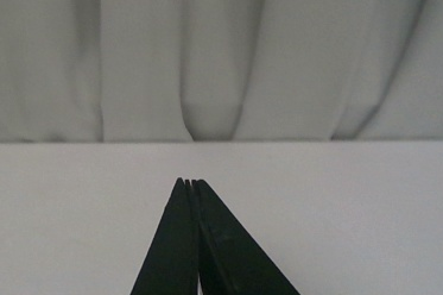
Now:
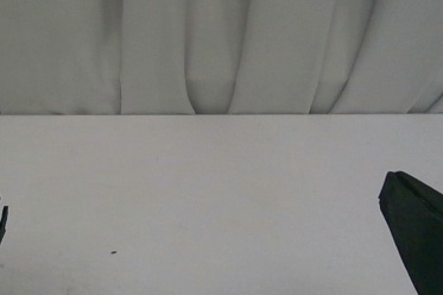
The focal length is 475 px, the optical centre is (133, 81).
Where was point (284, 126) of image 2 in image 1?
[302, 157]
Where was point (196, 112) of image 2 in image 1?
[194, 139]
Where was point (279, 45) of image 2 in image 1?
[299, 63]
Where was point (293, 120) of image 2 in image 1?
[313, 149]
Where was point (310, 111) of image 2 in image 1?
[333, 137]
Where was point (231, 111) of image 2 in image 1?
[236, 137]
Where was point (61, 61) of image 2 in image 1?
[26, 83]
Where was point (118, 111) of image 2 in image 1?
[100, 138]
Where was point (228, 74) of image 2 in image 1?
[234, 96]
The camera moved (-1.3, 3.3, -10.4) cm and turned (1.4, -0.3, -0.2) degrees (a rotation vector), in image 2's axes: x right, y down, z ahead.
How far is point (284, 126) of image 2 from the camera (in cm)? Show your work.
In image 1: (302, 157)
Lens distortion: small
Corrected for the turn = (302, 157) rotated by (-1.4, 0.3, 0.2) degrees = (305, 170)
Shift in y = 170 - 126 = 44 px
Pixels from centre = 170 - 81 = 89 px
Depth = (focal length * move down - pixels from centre * move ahead) / shift = (475 * 3.3 - 89 * (-10.4)) / 44 = (1567.5 - (-925.6)) / 44 = 2493.1 / 44 = 56.7 cm
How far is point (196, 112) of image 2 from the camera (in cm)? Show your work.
In image 1: (194, 139)
Lens distortion: small
Corrected for the turn = (194, 139) rotated by (-1.4, 0.3, 0.2) degrees = (197, 151)
Shift in y = 151 - 112 = 39 px
Pixels from centre = 151 - 81 = 70 px
Depth = (focal length * move down - pixels from centre * move ahead) / shift = (475 * 3.3 - 70 * (-10.4)) / 39 = (1567.5 - (-728)) / 39 = 2295.5 / 39 = 58.9 cm
